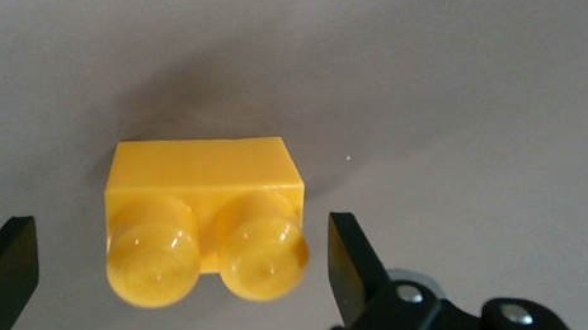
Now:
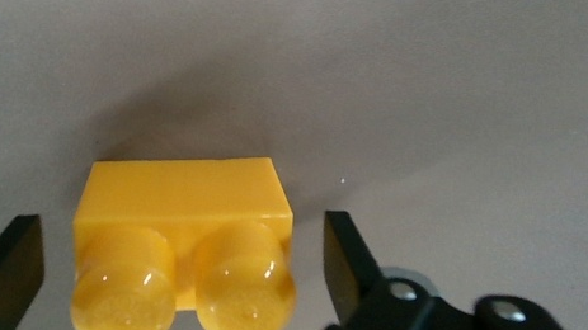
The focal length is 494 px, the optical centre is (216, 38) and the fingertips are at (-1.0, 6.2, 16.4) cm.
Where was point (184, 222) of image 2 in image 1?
[205, 192]
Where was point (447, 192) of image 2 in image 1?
[446, 168]
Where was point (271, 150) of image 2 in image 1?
[281, 129]
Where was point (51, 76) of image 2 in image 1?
[78, 63]
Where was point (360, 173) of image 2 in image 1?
[364, 150]
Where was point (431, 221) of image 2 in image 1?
[431, 196]
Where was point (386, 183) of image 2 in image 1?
[389, 160]
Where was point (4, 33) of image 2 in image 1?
[36, 23]
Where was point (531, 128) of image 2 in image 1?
[523, 109]
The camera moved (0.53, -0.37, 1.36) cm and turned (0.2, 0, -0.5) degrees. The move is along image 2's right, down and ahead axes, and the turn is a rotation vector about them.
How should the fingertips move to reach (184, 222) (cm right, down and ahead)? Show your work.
Match in image 1: (205, 192)
Lens distortion: small
Without the rotation = (205, 192) rotated by (-0.2, 0, 0.5) degrees = (204, 194)
Disparity in y = 194 - 222 = -28 px
Pixels from centre = 194 - 38 = 156 px
Depth = (focal length · move down - pixels from centre · move ahead) / disparity = (494 · (-0.37) - 156 · 1.36) / (-28) = (-182.78 - 212.16) / (-28) = -394.94 / (-28) = 14.1 cm
Right of the camera = (x - centre x) · depth / focal length = (184 - 216) · 14.1 / 494 = -0.9 cm
Down from the camera = (y - centre y) · depth / focal length = (222 - 38) · 14.1 / 494 = 5.3 cm
Offset = (right, down, depth) - fingertips = (-0.9, 5.3, 14.1) - (-1.0, 6.2, 16.4) = (0.1, -0.9, -2.3) cm
Between the fingers? maybe
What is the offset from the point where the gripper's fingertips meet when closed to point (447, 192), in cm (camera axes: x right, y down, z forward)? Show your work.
Match in image 1: (446, 168)
Lens distortion: small
Without the rotation = (446, 168) rotated by (-0.2, 0, 0.5) degrees = (445, 172)
Disparity in y = 172 - 192 = -20 px
Pixels from centre = 172 - 38 = 134 px
Depth = (focal length · move down - pixels from centre · move ahead) / disparity = (494 · (-0.37) - 134 · 1.36) / (-20) = (-182.78 - 182.24) / (-20) = -365.02 / (-20) = 18.3 cm
Right of the camera = (x - centre x) · depth / focal length = (447 - 216) · 18.3 / 494 = 8.6 cm
Down from the camera = (y - centre y) · depth / focal length = (192 - 38) · 18.3 / 494 = 5.7 cm
Offset = (right, down, depth) - fingertips = (8.6, 5.7, 18.3) - (-1.0, 6.2, 16.4) = (9.6, -0.5, 1.9) cm
Between the fingers? no
